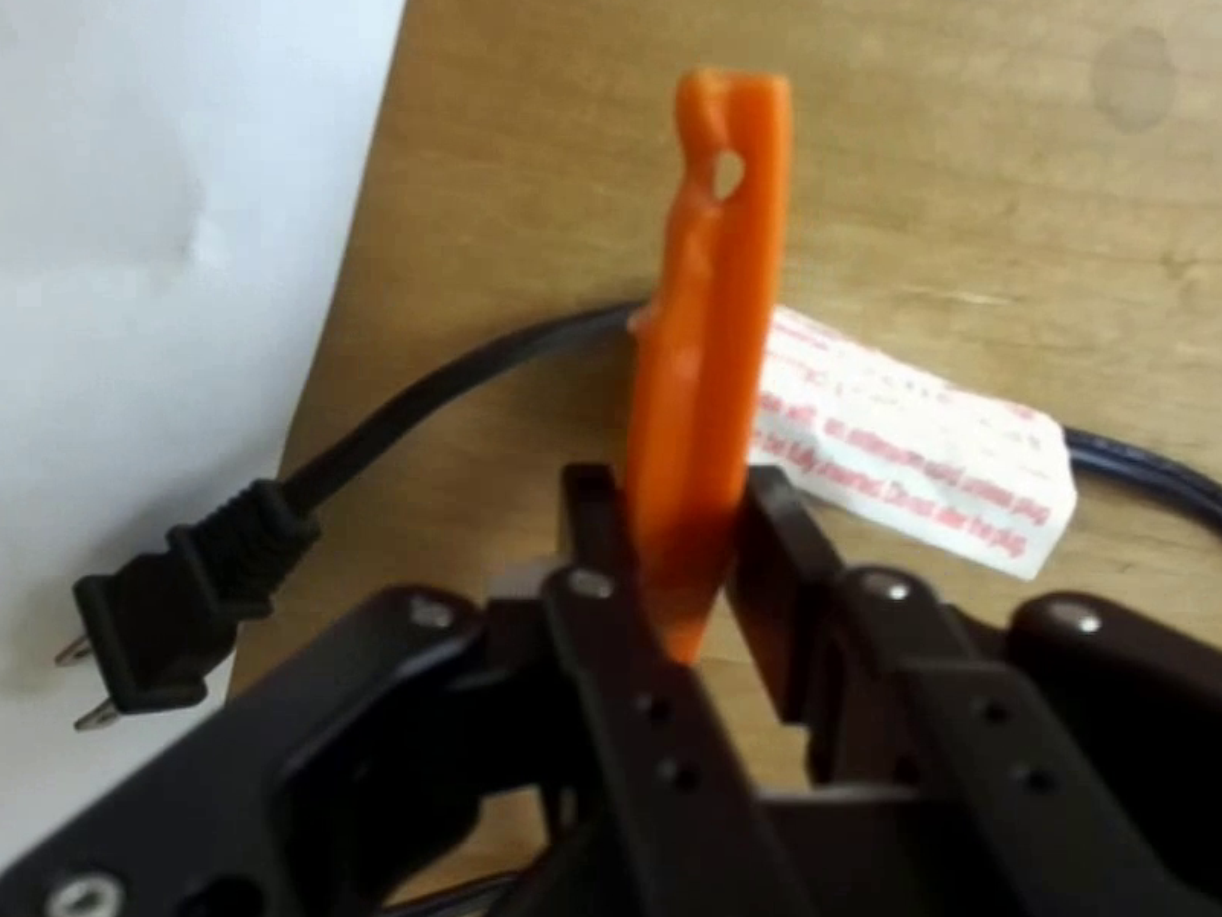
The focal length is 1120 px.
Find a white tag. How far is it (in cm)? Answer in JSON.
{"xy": [920, 452], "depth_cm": 17.6}
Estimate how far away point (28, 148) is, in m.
0.16
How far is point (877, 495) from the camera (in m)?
0.18
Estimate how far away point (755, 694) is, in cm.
23.0
